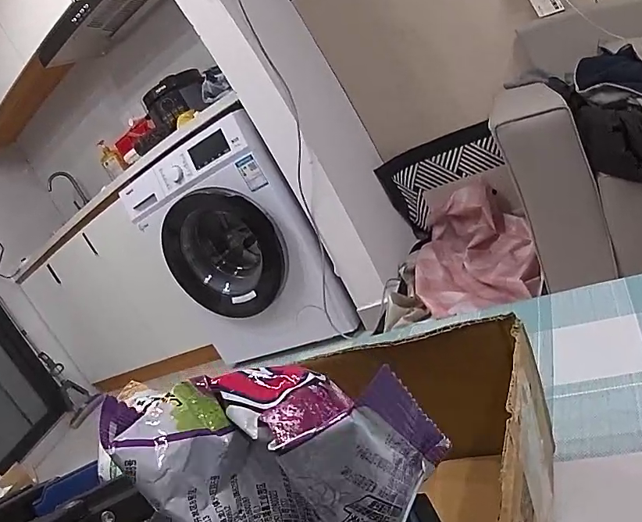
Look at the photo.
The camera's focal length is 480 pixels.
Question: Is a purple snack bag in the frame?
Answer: Yep

